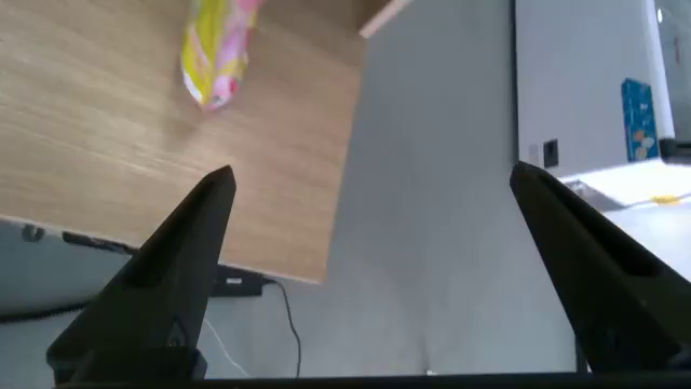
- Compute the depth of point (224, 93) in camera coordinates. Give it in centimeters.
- 33.0 centimeters.
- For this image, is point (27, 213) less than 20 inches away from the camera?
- Yes.
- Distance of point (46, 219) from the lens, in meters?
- 0.278 meters.
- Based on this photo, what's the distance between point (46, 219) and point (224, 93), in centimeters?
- 17.6 centimeters.
